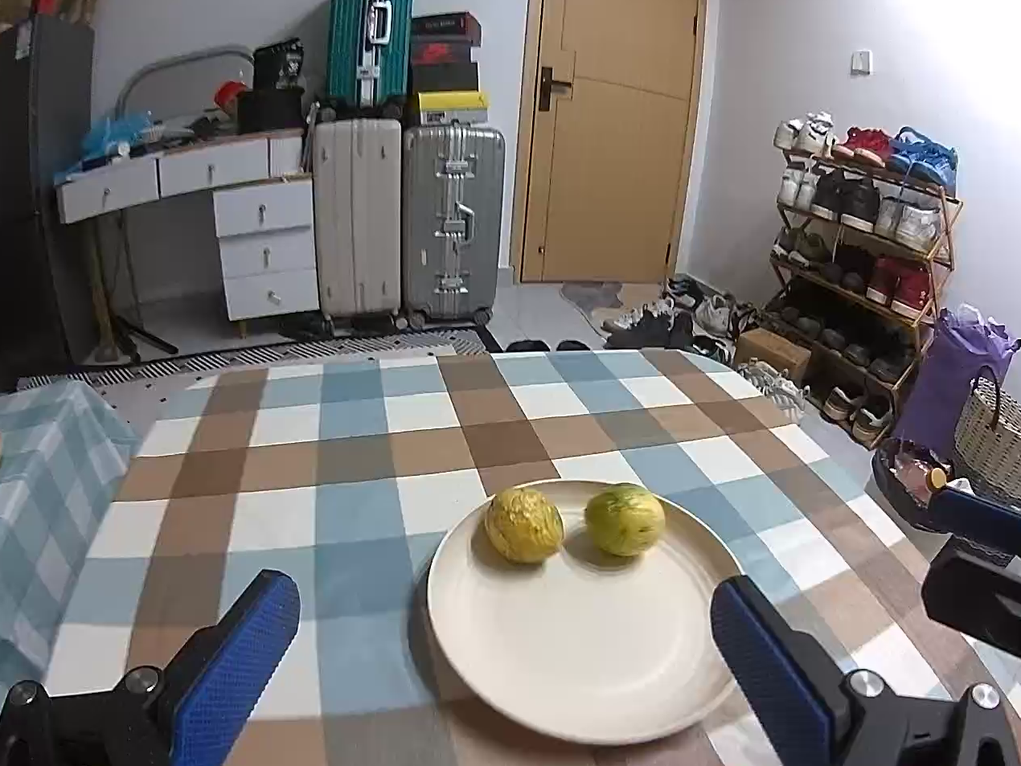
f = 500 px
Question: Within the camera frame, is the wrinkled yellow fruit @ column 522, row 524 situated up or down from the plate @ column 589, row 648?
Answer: up

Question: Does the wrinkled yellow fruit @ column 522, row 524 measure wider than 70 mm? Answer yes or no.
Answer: no

